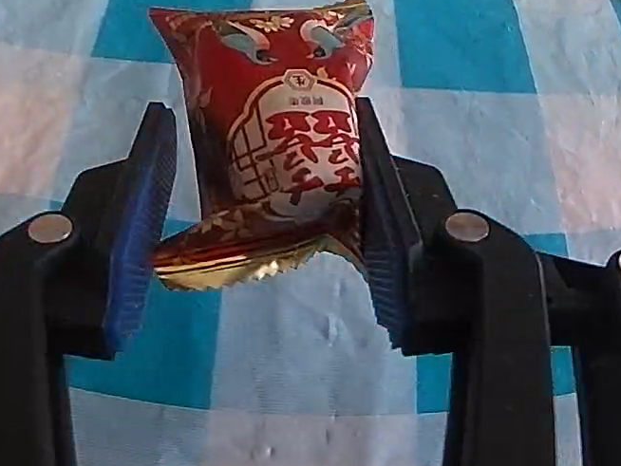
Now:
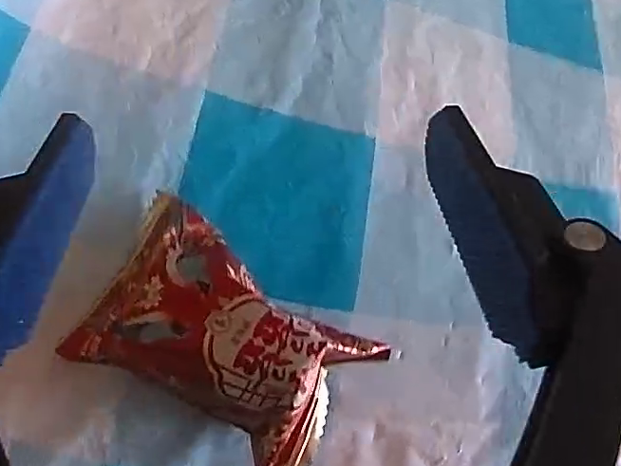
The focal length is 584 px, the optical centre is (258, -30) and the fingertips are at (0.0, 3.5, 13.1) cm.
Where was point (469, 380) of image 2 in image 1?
out of view
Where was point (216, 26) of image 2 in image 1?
[60, 137]
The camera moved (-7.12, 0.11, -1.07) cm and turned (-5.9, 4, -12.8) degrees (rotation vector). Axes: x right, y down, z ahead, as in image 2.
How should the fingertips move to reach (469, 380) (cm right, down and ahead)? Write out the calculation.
Same point in image 1: out of view, so can't triangulate
Estimated depth ≈ 13.3 cm
Right of the camera ≈ 6.2 cm
Down from the camera ≈ 12.1 cm
Offset = (right, down, depth) − fingertips = (6.2, 12.1, 13.3) − (0.0, 3.5, 13.1) = (6.2, 8.6, 0.2) cm
If I closed now, would that point be between the fingertips? no
